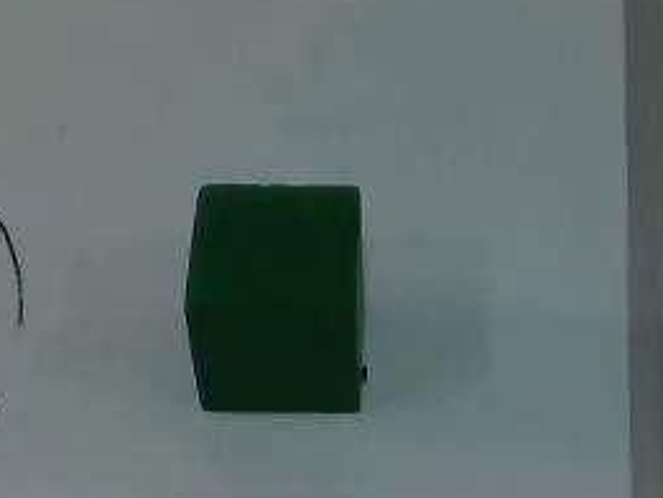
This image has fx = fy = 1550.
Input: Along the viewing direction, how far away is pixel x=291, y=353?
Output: 45 centimeters
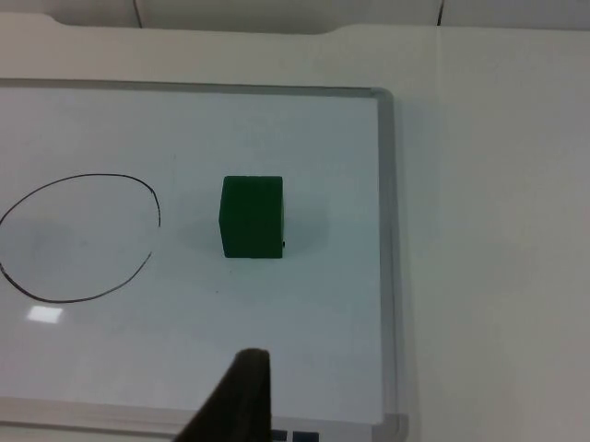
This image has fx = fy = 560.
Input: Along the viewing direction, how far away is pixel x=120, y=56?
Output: 68 centimeters
